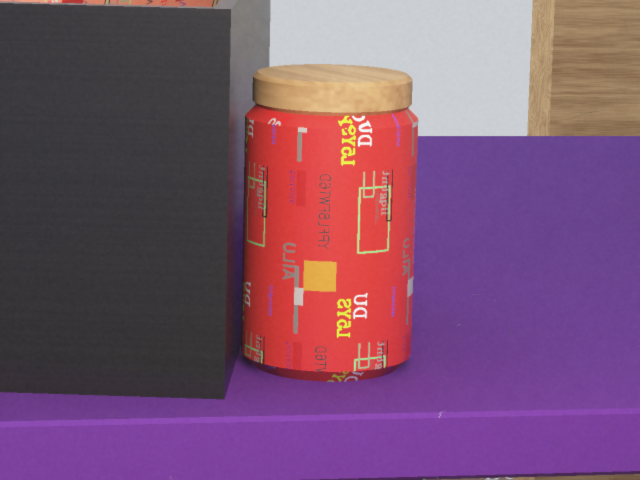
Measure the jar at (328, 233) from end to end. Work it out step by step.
Physical size ~ 14.7 cm
Opposite edges: (324, 380), (333, 64)
Size in pixels = sqrt((333 - 324)**2 + (380 - 64)**2) = 316 px
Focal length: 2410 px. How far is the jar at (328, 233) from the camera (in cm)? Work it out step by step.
Distance = focal length * physical size / size in pixels = 2410 * 14.7 / 316 = 112.1 cm
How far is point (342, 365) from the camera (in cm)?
107.8
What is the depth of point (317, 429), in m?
1.03
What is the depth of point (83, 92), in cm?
102.7
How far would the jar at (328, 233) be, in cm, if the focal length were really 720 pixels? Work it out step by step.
Distance = focal length * physical size / size in pixels = 720 * 14.7 / 316 = 33.5 cm
